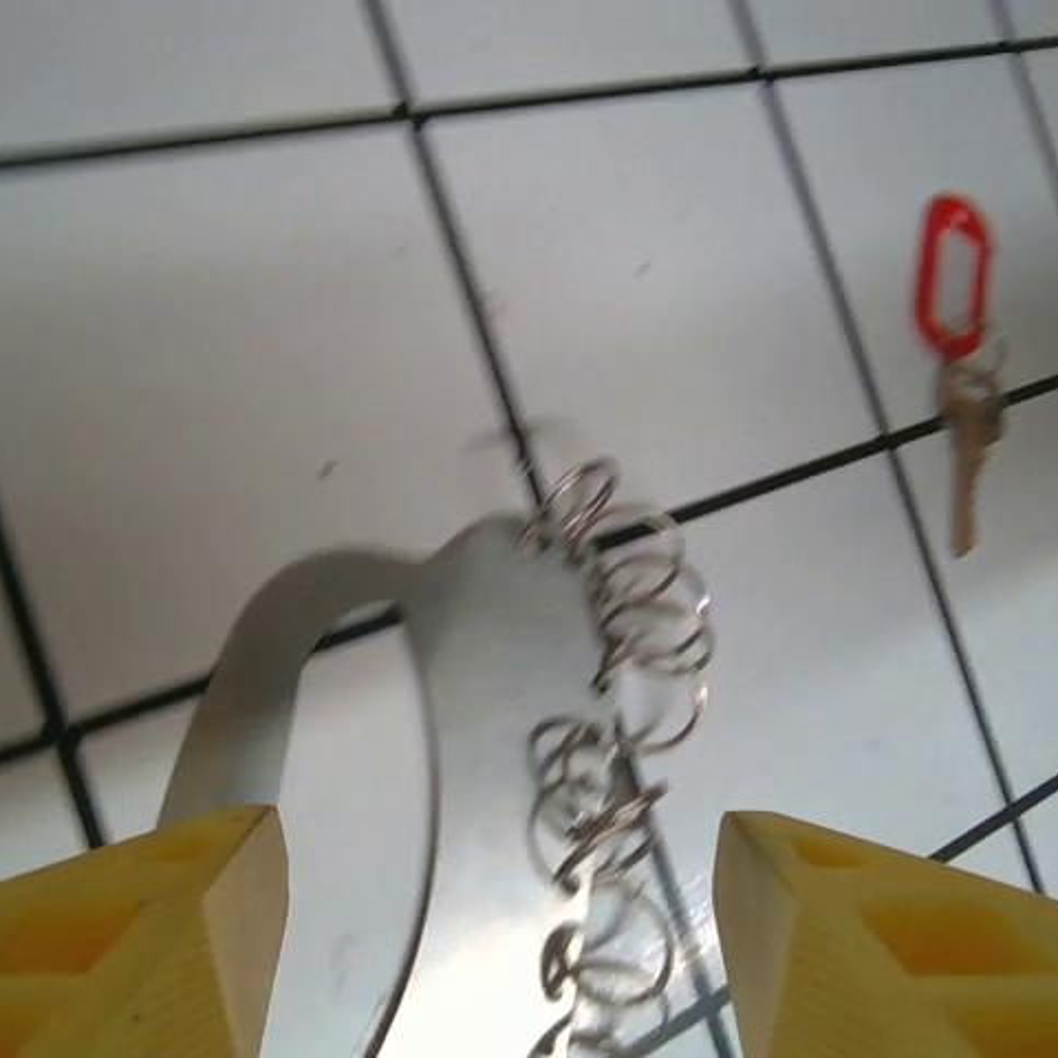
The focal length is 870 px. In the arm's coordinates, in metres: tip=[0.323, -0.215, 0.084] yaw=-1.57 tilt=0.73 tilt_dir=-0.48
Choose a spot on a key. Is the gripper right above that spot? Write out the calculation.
Key: at (968, 391)
Spot straight below the gripper: (342, 780)
Error right in the image ~ 0.168 m
Error up in the image ~ 0.095 m
Image right, in the arm's axes = (cos(yaw), sin(yaw)) = (cos(-1.57), sin(-1.57)) = (0.001, -1.000)
Image up, in the arm's axes = (-sin(yaw), cos(yaw)) = (1.000, 0.001)
Move = error right * image right + error up * image up = 0.168 * (0.001, -1.000) + 0.095 * (1.000, 0.001) = (0.095, -0.168) m
New position = tip + move = (0.323, -0.215) + (0.095, -0.168) = (0.418, -0.383) m
Distance to move = sqrt(0.095**2 + (-0.168)**2) = 0.193 m
Lined up (within 0.02 m)? 0.193 >= 0.02, so no
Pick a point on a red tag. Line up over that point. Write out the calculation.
Red tag: at (955, 265)
Spot straight below the gripper: (342, 780)
Error right in the image ~ 0.166 m
Error up in the image ~ 0.131 m
Image right, in the arm's axes = (cos(yaw), sin(yaw)) = (cos(-1.57), sin(-1.57)) = (0.001, -1.000)
Image up, in the arm's axes = (-sin(yaw), cos(yaw)) = (1.000, 0.001)
Move = error right * image right + error up * image up = 0.166 * (0.001, -1.000) + 0.131 * (1.000, 0.001) = (0.131, -0.166) m
New position = tip + move = (0.323, -0.215) + (0.131, -0.166) = (0.454, -0.381) m
Distance to move = sqrt(0.131**2 + (-0.166)**2) = 0.211 m
Lined up already (within 0.02 m)? 0.211 >= 0.02, so no
